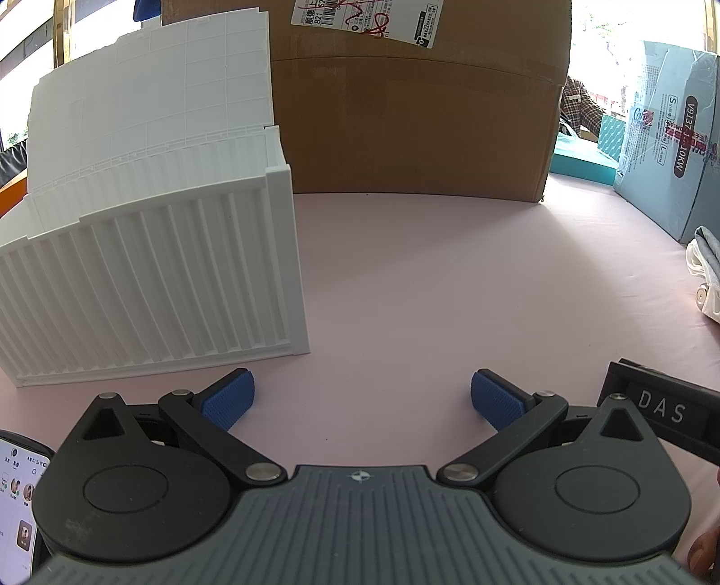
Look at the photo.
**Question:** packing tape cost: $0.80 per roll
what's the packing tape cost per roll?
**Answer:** $0.80

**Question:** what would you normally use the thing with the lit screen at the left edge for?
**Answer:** calls, messages and apps

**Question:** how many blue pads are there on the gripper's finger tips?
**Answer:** two

**Question:** Estimate how far from the lens the spot near (414, 103) is. Measure in millimeters. Leave out the unit.
**Answer:** 269

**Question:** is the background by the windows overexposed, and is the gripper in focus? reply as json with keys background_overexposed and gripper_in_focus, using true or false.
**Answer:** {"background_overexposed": true, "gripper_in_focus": true}

